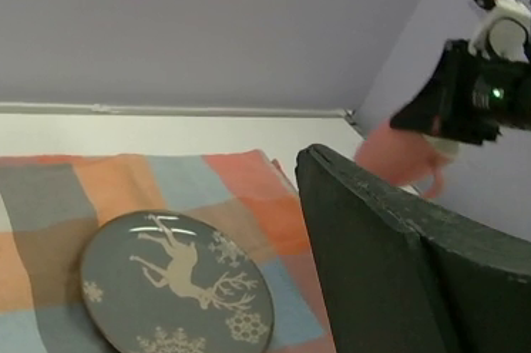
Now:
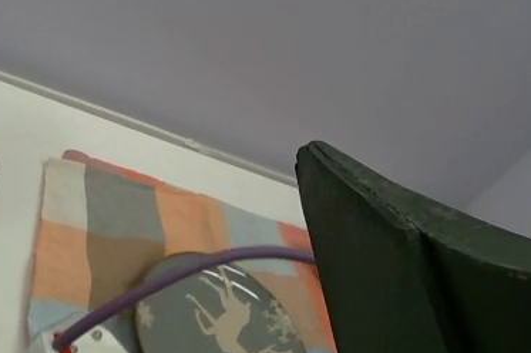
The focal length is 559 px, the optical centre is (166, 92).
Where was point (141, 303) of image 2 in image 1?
[86, 282]
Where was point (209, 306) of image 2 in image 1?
[156, 259]
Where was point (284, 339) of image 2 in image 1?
[234, 264]
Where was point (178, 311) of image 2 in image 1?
[125, 275]
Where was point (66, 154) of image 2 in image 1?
out of view
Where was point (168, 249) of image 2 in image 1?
[100, 220]
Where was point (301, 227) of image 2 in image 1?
[225, 152]
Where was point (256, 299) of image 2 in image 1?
[198, 236]
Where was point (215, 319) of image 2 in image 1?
[164, 269]
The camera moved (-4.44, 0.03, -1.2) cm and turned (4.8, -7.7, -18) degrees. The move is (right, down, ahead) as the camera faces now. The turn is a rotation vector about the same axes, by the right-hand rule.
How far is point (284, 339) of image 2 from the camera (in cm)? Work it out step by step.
In image 1: (234, 264)
Lens distortion: small
Without the rotation = (234, 264) rotated by (-4.8, 7.7, 18) degrees = (246, 345)
Parallax in x = 246 - 284 = -38 px
Pixels from centre = 246 - 166 = 80 px
Depth = (focal length × move right - pixels from centre × move ahead) / parallax = (559 × (-4.44) - 80 × (-1.2)) / (-38) = (-2481.96 - (-96)) / (-38) = -2385.96 / (-38) = 62.8 cm
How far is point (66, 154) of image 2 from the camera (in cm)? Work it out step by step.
In image 1: out of view, so can't triangulate
Depth ≈ 70.5 cm
